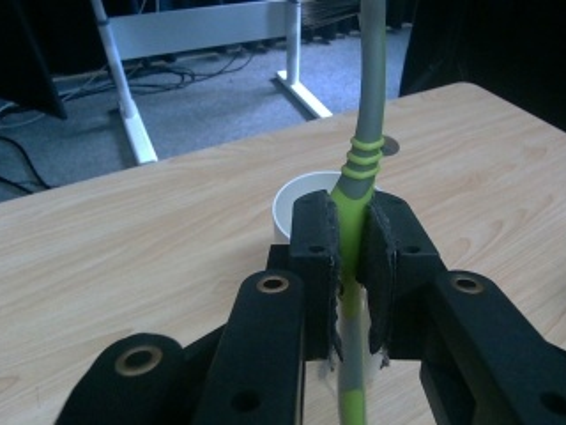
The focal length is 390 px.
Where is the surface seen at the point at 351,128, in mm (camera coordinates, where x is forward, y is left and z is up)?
(492, -89, 109)

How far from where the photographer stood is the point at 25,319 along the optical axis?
0.296 meters

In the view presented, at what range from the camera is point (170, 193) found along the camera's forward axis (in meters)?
0.398

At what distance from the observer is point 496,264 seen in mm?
331

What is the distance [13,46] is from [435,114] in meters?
1.403

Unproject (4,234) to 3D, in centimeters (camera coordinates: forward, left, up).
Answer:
(35.8, 24.7, -2.0)

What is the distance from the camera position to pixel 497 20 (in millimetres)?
1181

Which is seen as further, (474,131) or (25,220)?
(474,131)

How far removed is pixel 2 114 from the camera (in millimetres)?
1683

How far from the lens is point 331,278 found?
7.9 cm

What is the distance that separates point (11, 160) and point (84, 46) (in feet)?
2.297

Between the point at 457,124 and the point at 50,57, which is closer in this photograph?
the point at 457,124

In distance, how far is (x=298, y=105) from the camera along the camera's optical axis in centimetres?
172.6

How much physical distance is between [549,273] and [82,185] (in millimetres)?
457

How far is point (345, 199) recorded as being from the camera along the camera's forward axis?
0.101 metres

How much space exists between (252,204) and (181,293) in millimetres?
115

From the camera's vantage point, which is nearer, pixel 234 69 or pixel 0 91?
pixel 0 91

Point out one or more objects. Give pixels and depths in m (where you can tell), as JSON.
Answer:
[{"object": "toothbrush", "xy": [370, 80], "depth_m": 0.091}, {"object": "mug", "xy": [290, 199]}]
